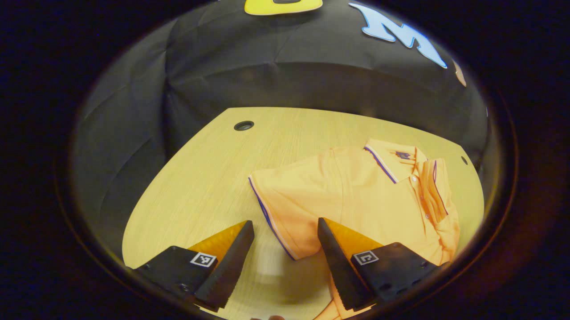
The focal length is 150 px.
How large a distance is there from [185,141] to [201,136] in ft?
1.718

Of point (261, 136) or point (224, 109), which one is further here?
point (224, 109)

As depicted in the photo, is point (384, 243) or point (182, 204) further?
point (182, 204)

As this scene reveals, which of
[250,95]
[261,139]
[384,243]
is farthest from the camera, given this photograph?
[250,95]

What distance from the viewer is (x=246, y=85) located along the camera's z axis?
44.3 cm

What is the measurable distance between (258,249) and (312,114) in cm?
43.2

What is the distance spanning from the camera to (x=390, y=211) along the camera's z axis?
0.507 ft

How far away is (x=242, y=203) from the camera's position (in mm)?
191

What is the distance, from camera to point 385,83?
12.46 inches

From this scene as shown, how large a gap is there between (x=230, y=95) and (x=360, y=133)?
49.5cm

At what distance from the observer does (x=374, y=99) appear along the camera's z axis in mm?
378

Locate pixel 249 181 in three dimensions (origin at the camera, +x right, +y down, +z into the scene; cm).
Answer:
(-5.6, 3.4, 22.1)

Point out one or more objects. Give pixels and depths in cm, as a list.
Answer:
- orange polo shirt (356, 195): 19.0 cm
- wooden table (200, 178): 23.3 cm

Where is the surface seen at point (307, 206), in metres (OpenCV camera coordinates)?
(0.031, 0.067, 0.184)

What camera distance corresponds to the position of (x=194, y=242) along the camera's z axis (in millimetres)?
134

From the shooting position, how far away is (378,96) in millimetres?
362

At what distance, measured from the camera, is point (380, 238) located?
0.126 metres

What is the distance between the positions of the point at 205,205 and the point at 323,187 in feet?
0.604
